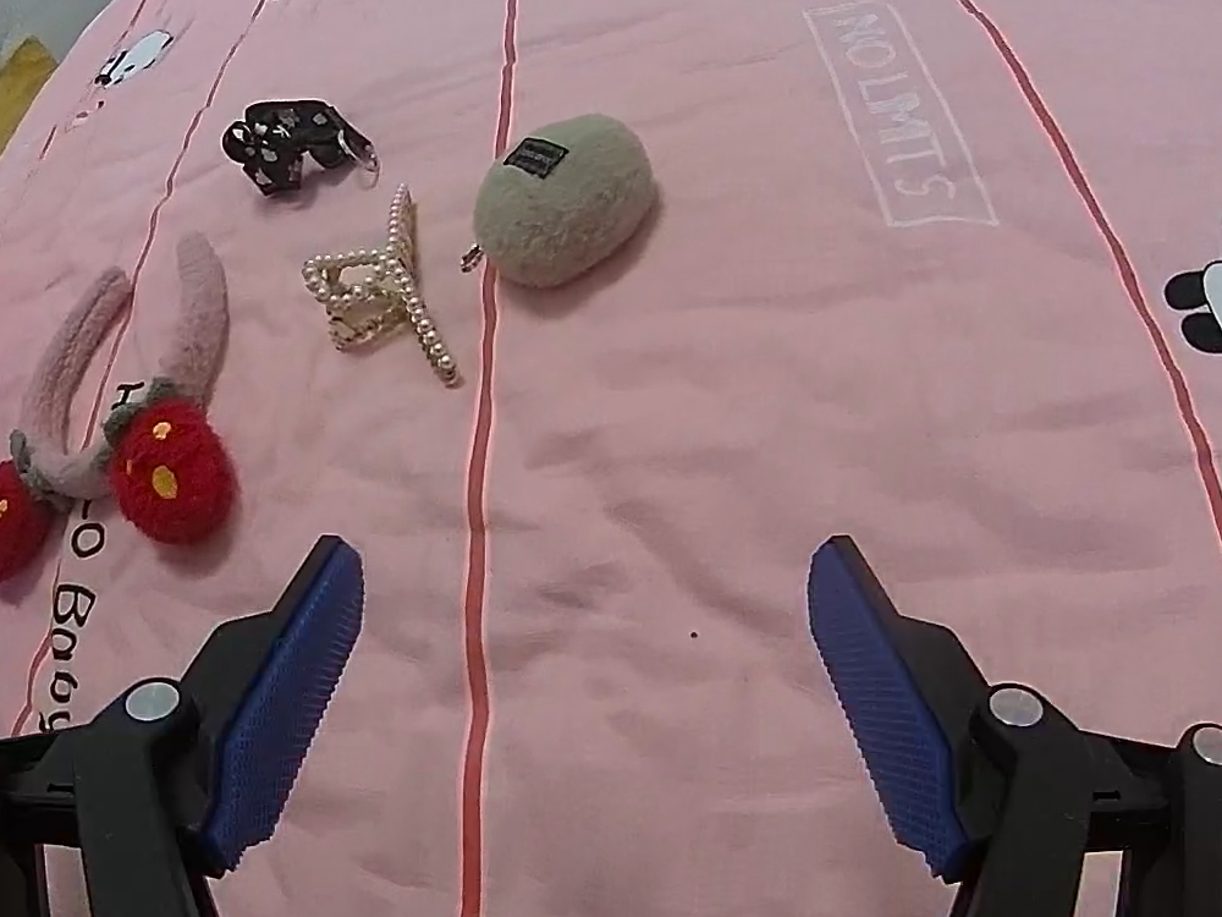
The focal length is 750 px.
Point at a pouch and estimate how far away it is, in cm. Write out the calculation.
Location: (571, 214)
Endpoints: (480, 249), (646, 152)
Size in pixels = √((646 - 480)² + (249 - 152)²) = 192 px
True size ≈ 7.4 cm
Depth = focal length · true size / size in pixels = 750 · 7.4 / 192 = 28.9 cm
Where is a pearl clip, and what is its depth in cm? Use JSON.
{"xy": [375, 300], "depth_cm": 31.6}
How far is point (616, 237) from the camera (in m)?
0.281
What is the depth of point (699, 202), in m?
0.296
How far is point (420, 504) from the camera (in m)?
0.265
